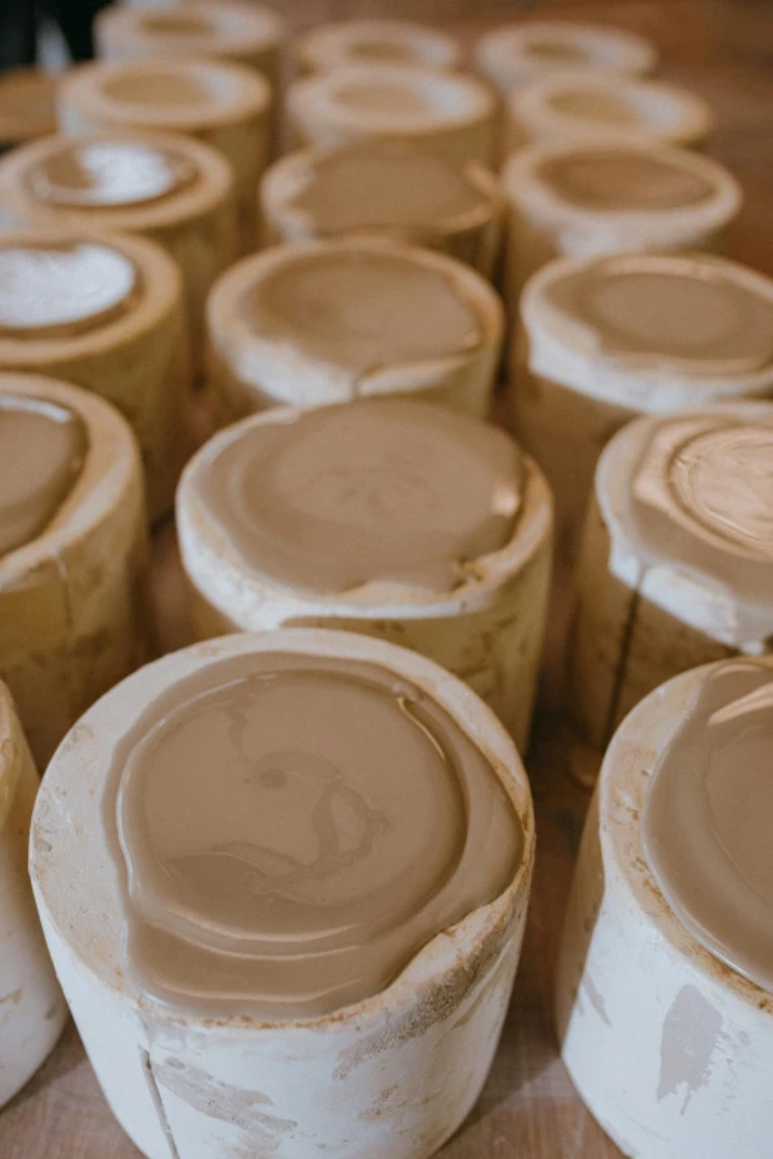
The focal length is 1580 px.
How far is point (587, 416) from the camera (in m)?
0.755
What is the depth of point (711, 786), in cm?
53.0
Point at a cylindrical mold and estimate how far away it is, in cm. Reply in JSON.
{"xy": [391, 486], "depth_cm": 63.8}
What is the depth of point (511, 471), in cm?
65.3
